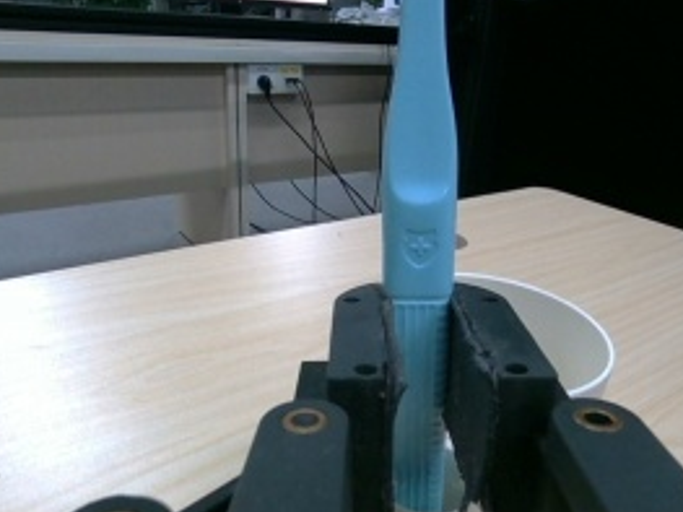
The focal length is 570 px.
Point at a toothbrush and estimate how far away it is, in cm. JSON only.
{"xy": [419, 154], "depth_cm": 8.8}
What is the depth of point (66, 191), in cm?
131.5
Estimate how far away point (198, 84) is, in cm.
138.0
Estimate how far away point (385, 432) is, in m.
0.08
